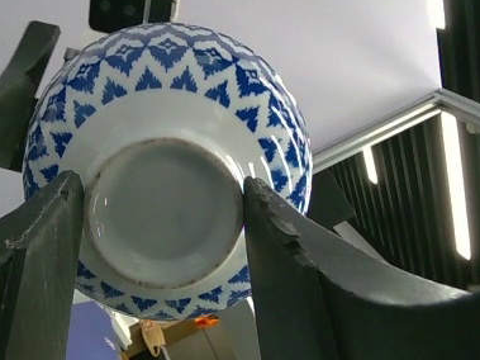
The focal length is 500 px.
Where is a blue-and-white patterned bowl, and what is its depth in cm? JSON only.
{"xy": [164, 113], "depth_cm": 14.3}
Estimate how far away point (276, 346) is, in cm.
9.4
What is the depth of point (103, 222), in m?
0.140
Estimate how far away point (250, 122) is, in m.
0.152
